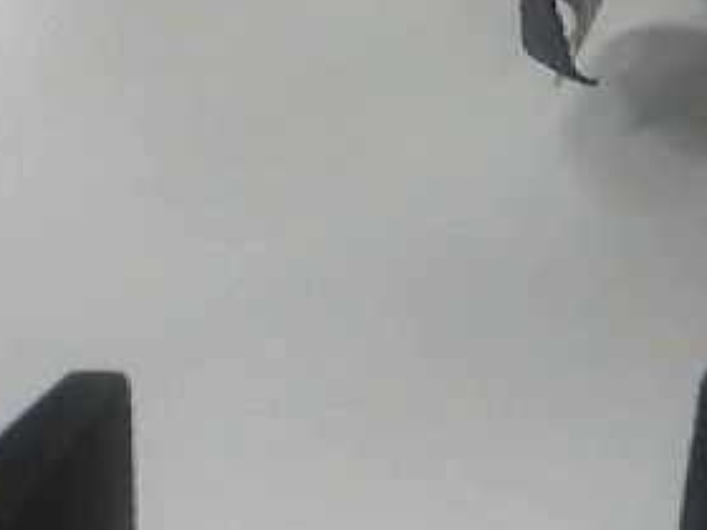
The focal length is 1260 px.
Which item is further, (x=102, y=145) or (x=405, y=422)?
(x=102, y=145)

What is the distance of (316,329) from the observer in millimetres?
281

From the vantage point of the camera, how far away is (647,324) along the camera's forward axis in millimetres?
267

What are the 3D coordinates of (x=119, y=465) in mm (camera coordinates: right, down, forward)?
(-21, 18, 118)

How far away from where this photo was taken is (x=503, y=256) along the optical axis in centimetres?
27.9

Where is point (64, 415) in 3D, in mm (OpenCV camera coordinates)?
(-24, 12, 107)

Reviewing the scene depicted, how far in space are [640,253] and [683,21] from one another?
2.47 inches

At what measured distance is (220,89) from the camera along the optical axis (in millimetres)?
313

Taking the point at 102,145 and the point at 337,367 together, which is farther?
the point at 102,145

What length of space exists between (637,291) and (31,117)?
0.513 feet

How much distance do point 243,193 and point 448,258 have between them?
2.07 inches

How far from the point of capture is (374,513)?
26.1 centimetres

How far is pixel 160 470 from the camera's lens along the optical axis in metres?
0.27

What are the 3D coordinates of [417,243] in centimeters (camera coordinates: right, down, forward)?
(1.5, -0.5, 28.5)

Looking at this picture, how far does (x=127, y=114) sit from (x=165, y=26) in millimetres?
27

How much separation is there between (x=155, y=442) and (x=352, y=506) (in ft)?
0.15

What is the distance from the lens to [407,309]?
0.914 feet

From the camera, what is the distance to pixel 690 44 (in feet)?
0.96

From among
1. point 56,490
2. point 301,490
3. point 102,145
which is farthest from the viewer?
point 102,145

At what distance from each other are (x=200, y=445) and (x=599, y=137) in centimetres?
11.2

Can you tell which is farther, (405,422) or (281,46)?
(281,46)

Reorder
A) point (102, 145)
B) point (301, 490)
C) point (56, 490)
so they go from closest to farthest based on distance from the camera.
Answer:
point (56, 490) < point (301, 490) < point (102, 145)

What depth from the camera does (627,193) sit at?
280mm
